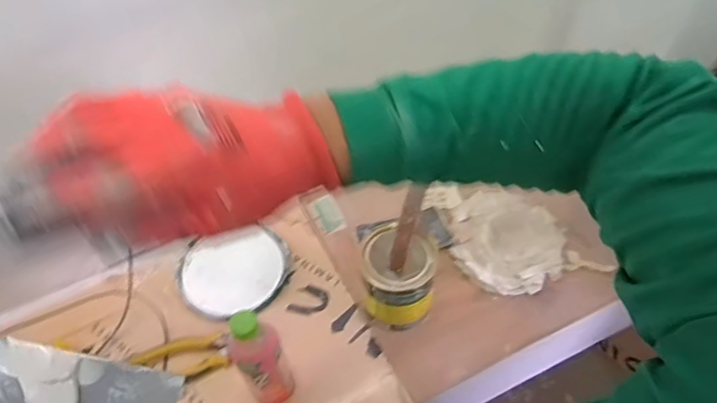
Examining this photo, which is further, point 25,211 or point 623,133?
point 623,133

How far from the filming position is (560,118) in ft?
1.14

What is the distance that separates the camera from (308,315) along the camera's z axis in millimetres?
813

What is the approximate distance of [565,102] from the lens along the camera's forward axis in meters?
0.35

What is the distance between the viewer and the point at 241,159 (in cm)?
29.0

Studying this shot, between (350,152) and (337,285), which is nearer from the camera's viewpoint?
(350,152)

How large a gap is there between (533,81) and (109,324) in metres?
0.74

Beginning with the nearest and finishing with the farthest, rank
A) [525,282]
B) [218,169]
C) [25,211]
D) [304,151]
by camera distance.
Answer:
[25,211] < [218,169] < [304,151] < [525,282]

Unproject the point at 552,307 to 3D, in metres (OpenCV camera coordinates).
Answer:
(0.295, 0.162, 0.830)

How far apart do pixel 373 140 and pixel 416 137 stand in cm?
2.8

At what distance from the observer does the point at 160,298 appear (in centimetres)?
83.3

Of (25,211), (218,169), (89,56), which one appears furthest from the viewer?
(89,56)

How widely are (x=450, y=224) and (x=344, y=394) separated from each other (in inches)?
12.76

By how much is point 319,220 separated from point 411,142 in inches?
24.05

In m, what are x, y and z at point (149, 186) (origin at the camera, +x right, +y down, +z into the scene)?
(-0.098, -0.007, 0.253)

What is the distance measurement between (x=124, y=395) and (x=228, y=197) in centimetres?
14.8

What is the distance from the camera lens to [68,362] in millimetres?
330

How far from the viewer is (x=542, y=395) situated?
5.258ft

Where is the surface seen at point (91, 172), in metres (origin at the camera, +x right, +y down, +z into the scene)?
(-0.119, -0.013, 0.242)

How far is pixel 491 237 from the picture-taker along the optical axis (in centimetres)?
87.1

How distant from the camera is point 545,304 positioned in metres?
0.83

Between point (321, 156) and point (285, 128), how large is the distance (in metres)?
0.03

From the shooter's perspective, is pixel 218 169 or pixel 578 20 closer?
pixel 218 169
